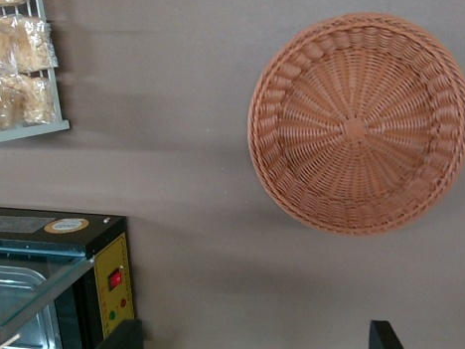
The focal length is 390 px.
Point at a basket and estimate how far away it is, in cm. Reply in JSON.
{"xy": [361, 120], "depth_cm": 54.2}
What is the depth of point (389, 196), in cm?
57.2
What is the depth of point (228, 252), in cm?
64.2
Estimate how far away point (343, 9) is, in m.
0.514
